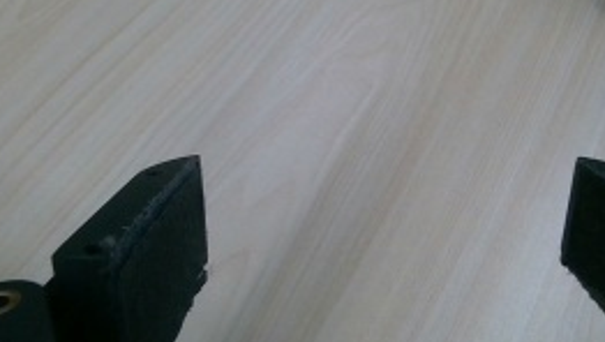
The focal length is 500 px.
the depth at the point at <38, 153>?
The depth of the point at <38, 153> is 25.9 cm.

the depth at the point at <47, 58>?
The depth of the point at <47, 58> is 28.0 cm.

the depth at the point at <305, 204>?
The depth of the point at <305, 204> is 24.8 cm.

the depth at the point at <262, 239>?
The depth of the point at <262, 239> is 24.2 cm.

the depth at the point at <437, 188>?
The depth of the point at <437, 188> is 25.2 cm.

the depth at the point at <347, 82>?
The depth of the point at <347, 82> is 27.4 cm.

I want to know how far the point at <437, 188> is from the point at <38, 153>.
Measured in 3D, the distance from the point at <437, 188> to the point at <38, 153> is 20.2 cm.

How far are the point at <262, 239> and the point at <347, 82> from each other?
In the real scene, the point at <262, 239> and the point at <347, 82> are separated by 9.8 cm, point to point.

